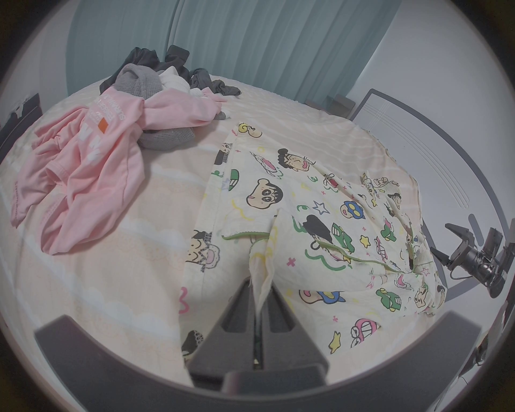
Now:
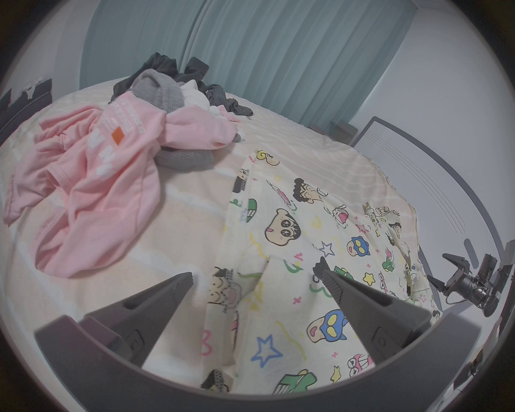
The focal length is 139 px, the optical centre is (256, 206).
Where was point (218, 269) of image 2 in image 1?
[197, 232]
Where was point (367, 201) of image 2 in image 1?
[364, 172]
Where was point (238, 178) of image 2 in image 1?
[220, 151]
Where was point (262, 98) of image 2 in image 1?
[253, 78]
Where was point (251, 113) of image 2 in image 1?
[238, 92]
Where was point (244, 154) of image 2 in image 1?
[228, 130]
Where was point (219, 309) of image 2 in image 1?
[197, 268]
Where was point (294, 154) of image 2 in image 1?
[284, 127]
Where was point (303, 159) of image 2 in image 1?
[294, 132]
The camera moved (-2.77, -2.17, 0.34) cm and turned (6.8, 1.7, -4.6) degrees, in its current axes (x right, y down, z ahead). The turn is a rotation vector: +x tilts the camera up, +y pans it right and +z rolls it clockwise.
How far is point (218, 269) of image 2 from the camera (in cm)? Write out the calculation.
Same point in image 1: (197, 232)
Lens distortion: too large to triangulate
Estimated depth ~ 11.4 cm
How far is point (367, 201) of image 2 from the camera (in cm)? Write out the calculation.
Same point in image 1: (364, 172)
Lens distortion: too large to triangulate
Estimated depth ~ 38.6 cm
